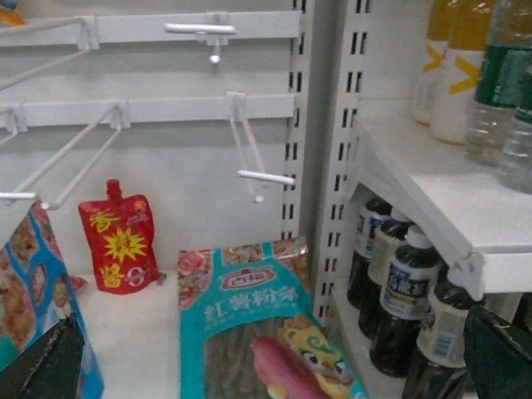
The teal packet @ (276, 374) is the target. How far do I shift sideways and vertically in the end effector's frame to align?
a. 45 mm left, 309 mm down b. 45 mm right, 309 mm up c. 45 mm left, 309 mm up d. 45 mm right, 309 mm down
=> d.
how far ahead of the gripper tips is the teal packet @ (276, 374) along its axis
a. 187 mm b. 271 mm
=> b.
